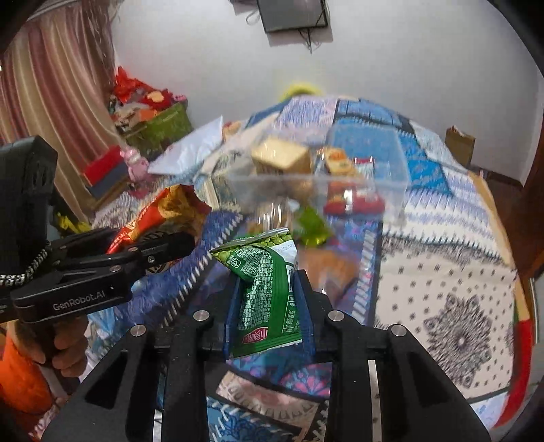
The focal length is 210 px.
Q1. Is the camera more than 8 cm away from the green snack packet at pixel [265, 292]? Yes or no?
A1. yes

